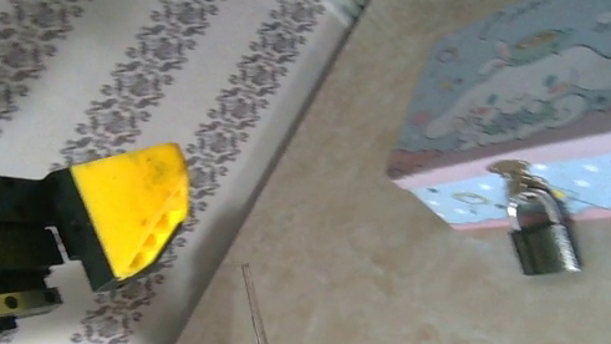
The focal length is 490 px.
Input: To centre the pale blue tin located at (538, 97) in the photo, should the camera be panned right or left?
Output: right
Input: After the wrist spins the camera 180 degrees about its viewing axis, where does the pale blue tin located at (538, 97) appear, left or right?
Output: left
